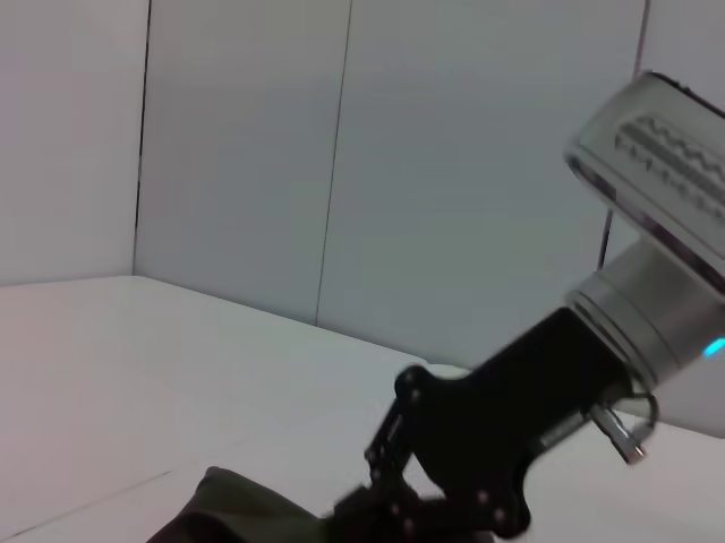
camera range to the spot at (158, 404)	0.637m
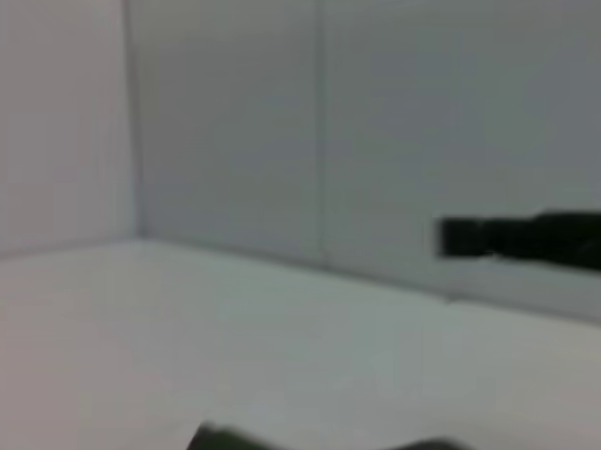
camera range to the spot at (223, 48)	0.974m
